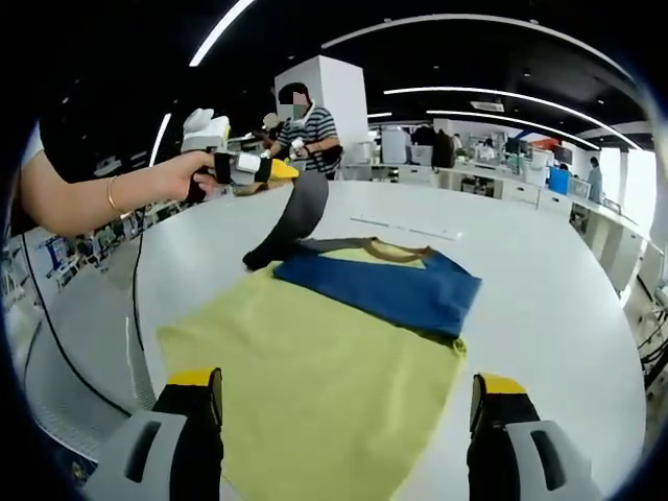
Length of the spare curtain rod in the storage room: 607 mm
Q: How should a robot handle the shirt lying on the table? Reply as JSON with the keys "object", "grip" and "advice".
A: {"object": "shirt", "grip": "gentle pinch on the fabric edge", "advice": "lift slowly and smooth out wrinkles without pulling hard"}
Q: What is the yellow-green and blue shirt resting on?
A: The shirt is lying on a white table.
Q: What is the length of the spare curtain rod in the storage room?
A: 607 mm
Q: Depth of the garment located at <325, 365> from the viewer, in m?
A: 0.207 m
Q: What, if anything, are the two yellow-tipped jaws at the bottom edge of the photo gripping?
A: Nothing
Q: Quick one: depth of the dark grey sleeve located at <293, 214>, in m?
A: 0.354 m
